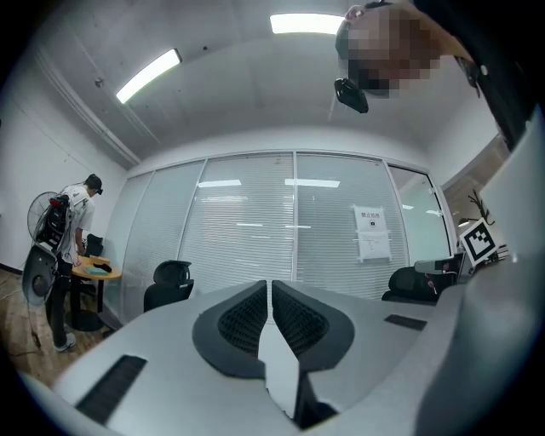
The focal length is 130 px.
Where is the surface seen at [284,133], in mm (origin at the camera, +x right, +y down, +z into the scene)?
(148, -973, 1309)

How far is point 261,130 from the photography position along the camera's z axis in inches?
53.91

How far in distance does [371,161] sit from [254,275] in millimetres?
1566

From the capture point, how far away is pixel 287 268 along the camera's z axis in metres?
0.864

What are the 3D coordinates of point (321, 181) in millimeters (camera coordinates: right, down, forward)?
(432, -318, 1057)

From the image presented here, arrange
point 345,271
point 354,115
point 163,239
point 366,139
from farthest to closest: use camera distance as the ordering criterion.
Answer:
point 354,115
point 366,139
point 163,239
point 345,271

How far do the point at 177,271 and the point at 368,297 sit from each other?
1.300 meters

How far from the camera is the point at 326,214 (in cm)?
95.6

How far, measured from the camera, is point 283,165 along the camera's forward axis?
116.2 cm

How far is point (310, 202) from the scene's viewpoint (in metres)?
1.005

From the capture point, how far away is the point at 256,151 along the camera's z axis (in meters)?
1.245

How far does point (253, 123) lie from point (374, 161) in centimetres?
151.7

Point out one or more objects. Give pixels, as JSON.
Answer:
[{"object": "person", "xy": [73, 248]}]

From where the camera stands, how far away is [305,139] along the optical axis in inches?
49.08

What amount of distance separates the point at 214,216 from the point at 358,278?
4.076ft

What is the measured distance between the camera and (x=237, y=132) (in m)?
1.410

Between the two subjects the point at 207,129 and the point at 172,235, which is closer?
the point at 172,235

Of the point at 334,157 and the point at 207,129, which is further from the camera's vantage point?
the point at 207,129
